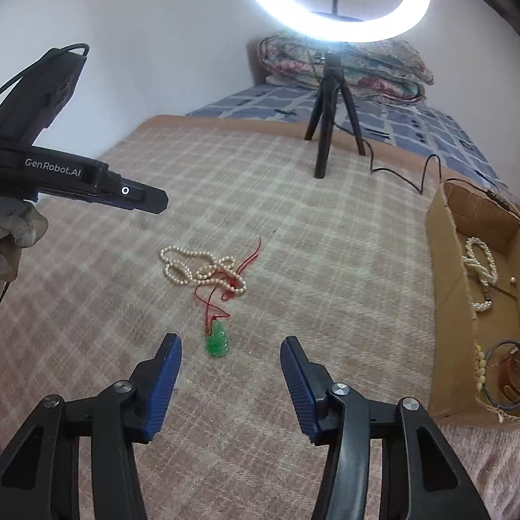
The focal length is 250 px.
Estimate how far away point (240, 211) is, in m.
0.29
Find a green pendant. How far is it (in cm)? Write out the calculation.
Pixel: (217, 340)
Opposite edges: (216, 320), (216, 357)
Apparent size = 357 − 320 = 37 px
Real size ≈ 3.0 cm
Distance from the camera = focal length × real size ÷ apparent size = 250 × 3.0 ÷ 37 = 20.3 cm
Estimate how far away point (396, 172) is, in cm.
32.4
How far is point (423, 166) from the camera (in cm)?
33.6
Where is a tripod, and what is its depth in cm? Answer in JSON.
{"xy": [333, 82], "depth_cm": 26.3}
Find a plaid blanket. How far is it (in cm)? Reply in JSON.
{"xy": [339, 275], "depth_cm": 21.8}
